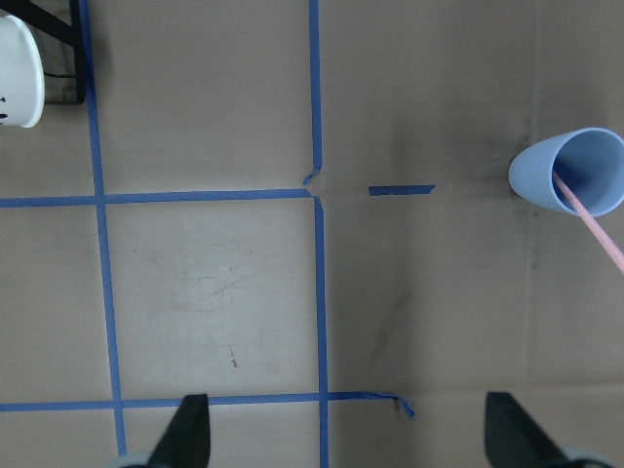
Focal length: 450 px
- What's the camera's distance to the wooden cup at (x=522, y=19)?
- can't see any wooden cup
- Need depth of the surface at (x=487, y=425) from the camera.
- 14.3 cm
